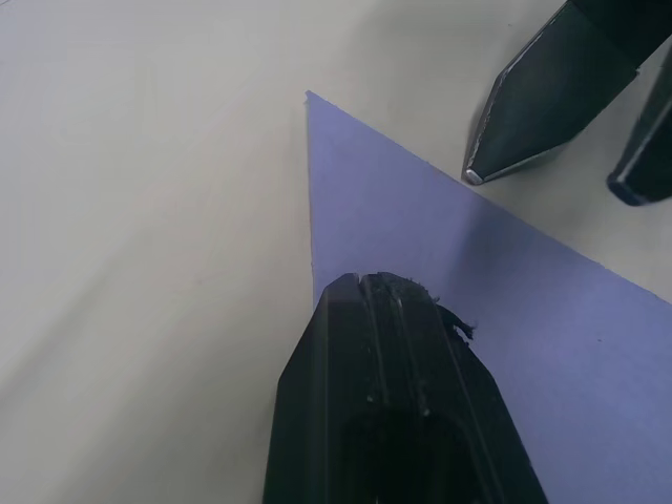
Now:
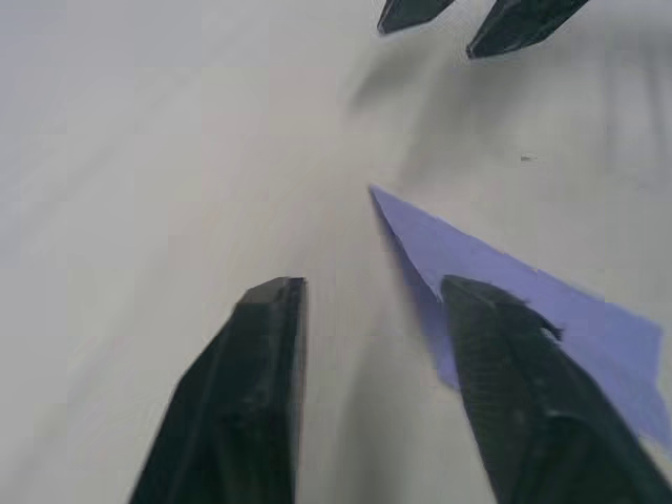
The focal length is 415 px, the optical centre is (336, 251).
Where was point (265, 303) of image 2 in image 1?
on the gripper
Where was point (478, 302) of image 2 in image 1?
on the gripper
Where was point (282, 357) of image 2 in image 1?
on the gripper
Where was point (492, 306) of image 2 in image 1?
on the gripper
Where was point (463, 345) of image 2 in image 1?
on the gripper
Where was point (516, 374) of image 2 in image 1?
on the gripper
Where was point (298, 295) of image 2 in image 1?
on the gripper
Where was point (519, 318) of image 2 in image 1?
on the gripper
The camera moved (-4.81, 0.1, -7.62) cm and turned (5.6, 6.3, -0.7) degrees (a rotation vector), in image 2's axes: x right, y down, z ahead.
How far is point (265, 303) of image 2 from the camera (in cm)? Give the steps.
In image 1: it moves with the camera, so can't triangulate
Depth by eye: about 7.5 cm
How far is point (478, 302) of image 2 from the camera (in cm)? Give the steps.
In image 1: it moves with the camera, so can't triangulate
Depth by eye: about 7.9 cm
